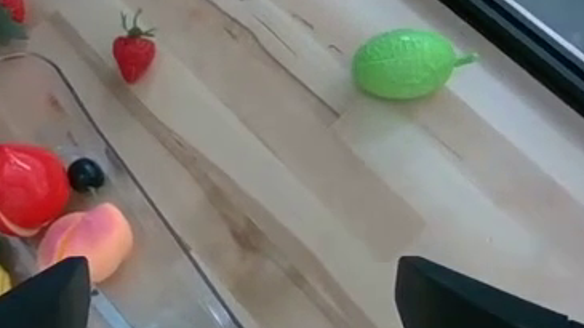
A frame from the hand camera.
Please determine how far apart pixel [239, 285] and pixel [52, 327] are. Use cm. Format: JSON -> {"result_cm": 27.3}
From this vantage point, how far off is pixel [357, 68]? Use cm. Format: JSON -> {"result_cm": 37.9}
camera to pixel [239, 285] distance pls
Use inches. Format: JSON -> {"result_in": 13.6}
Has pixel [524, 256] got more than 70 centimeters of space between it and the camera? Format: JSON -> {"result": false}
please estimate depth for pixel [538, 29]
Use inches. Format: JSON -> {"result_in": 16.5}
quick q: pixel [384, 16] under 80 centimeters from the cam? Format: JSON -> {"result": true}
